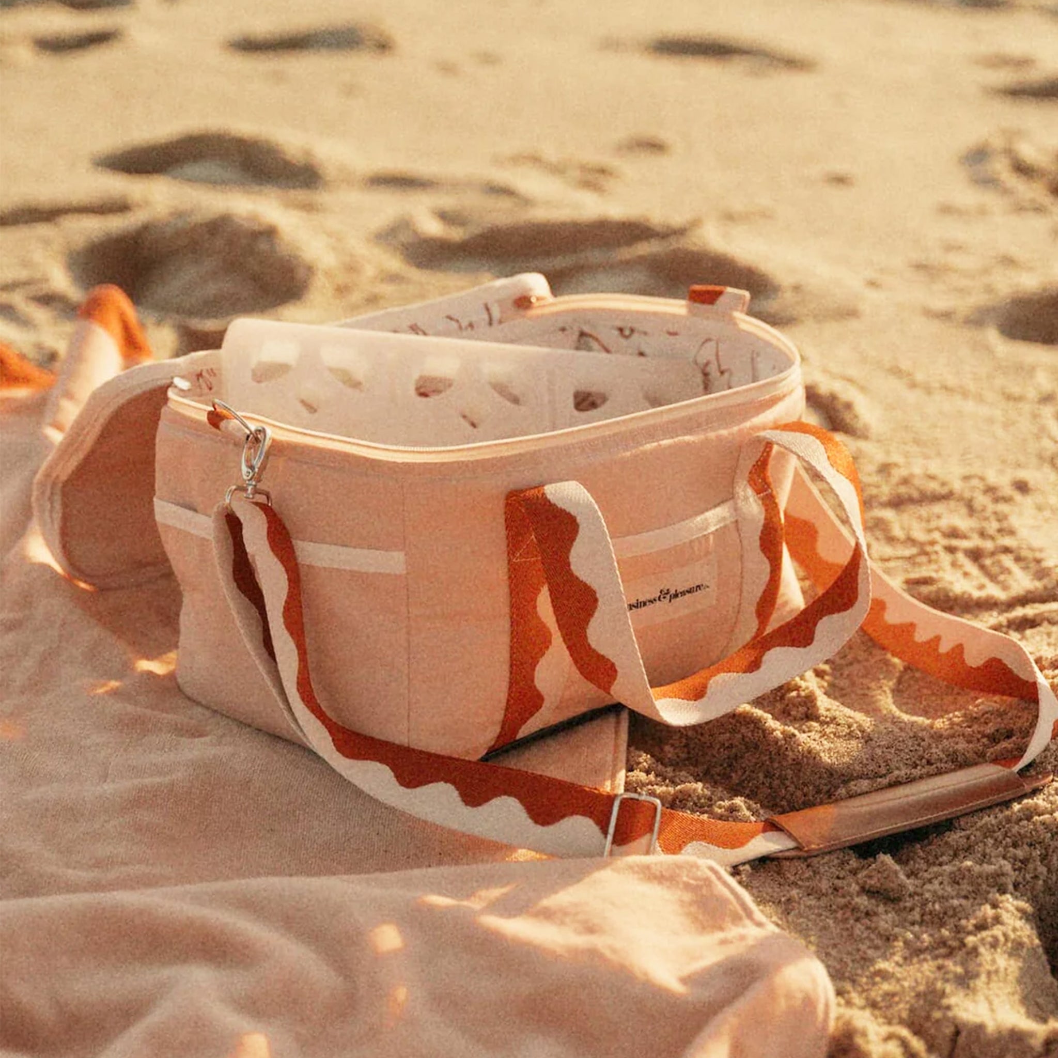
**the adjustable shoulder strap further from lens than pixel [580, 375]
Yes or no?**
no

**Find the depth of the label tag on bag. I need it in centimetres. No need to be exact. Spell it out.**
one hundred twenty-four centimetres

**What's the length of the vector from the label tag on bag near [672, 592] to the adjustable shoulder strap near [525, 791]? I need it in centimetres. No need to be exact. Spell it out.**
sixteen centimetres

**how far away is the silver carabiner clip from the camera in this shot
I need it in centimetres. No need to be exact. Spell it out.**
one hundred fifteen centimetres

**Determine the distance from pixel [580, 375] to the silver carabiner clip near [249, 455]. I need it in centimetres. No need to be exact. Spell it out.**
twenty-eight centimetres

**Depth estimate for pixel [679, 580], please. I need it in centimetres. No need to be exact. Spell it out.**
one hundred twenty-four centimetres

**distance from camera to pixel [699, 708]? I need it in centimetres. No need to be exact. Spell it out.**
one hundred twenty centimetres

